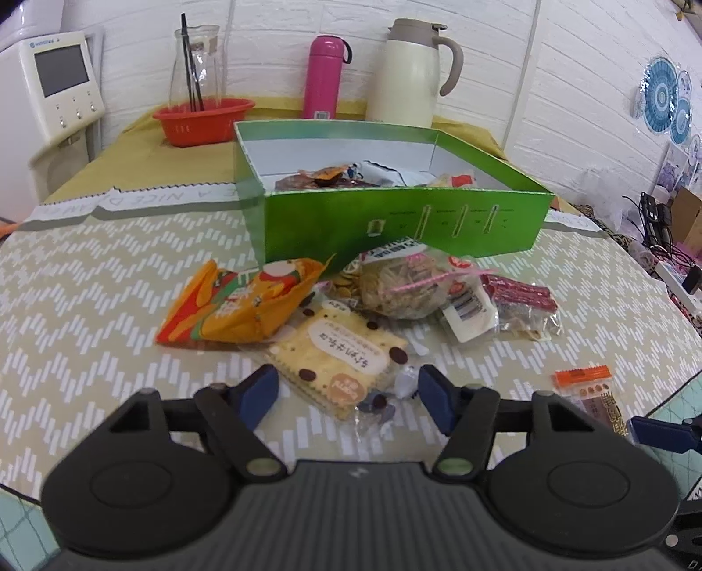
Which has the larger depth value, the surface at 613,117 or the surface at 343,90? Answer in a sentence.
It would be the surface at 613,117.
Give the depth of the surface at 494,81 relative to the camera. Answer in inches. Answer in a sentence.
The surface at 494,81 sits about 24.0 inches away.
Is the surface at 322,436 at less than 9 inches from the camera? Write 1 for yes and 0 for no.
1
does the surface at 153,150 sit closer to the lens than the surface at 551,88 does
Write 1 for yes and 0 for no.
1
Measure the straight-line distance from the surface at 153,150 to the surface at 343,90. Answer in inches. Tell me briefly.
Looks like 15.4 inches.
Distance of the surface at 551,88 relative to the surface at 322,436, in inches? Tell me briefly.
Estimated: 36.4 inches.
Tell me the distance between the surface at 494,81 and the surface at 613,117. Answer in inches. Tell me briefly.
Just about 19.2 inches.
From the camera, how far is the surface at 131,344, in inches? Answer in a sentence.
I'd say 6.2 inches.
